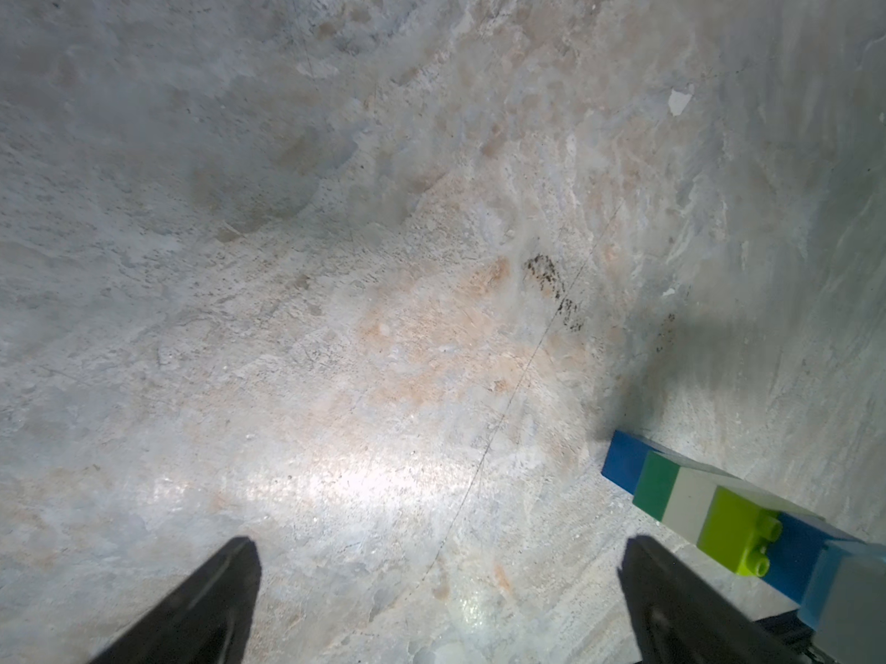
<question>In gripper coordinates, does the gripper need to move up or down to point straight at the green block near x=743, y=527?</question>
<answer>down</answer>
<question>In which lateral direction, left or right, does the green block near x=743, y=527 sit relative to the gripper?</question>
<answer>right</answer>
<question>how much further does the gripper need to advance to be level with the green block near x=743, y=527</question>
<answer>roughly 2.1 inches</answer>
